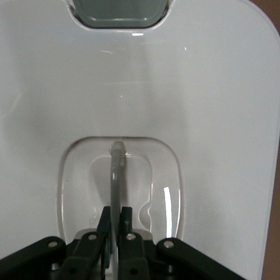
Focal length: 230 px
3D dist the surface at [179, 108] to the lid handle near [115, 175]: 66 millimetres
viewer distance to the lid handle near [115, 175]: 163 millimetres
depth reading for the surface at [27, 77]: 160 millimetres
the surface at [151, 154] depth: 170 millimetres
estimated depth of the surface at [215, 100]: 157 millimetres
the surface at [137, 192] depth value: 176 millimetres
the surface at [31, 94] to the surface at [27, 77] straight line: 12 millimetres
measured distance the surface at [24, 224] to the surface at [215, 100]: 178 millimetres
